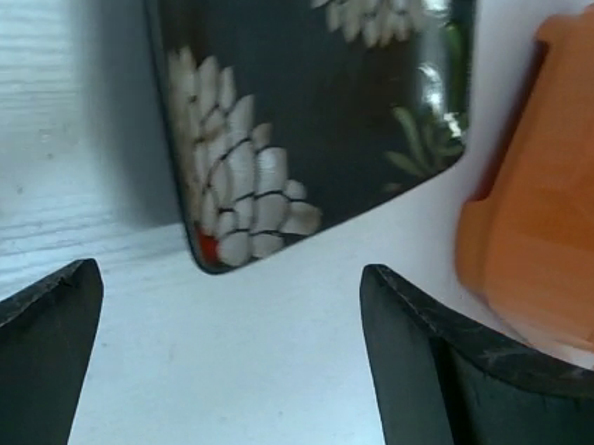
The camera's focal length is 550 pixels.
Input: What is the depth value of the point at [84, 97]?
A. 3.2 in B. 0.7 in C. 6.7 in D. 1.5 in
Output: C.
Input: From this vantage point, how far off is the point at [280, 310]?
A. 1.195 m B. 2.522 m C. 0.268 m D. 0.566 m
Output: C.
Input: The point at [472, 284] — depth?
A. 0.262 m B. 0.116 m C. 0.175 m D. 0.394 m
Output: D.
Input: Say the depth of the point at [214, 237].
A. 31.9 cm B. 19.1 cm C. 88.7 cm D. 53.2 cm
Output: B.
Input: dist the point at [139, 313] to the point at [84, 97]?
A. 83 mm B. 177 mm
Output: A.
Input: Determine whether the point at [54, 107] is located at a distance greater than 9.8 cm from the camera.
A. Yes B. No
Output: A.
